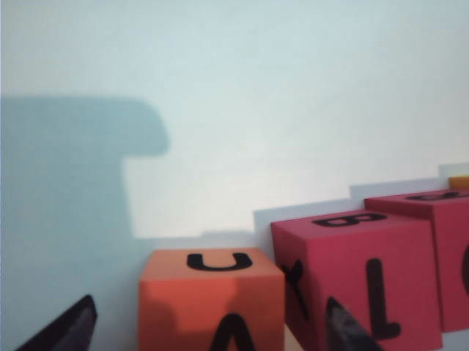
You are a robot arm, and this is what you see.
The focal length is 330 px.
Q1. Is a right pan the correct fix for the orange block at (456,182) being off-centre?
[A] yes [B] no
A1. A

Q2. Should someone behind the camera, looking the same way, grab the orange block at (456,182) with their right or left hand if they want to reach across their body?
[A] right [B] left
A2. B

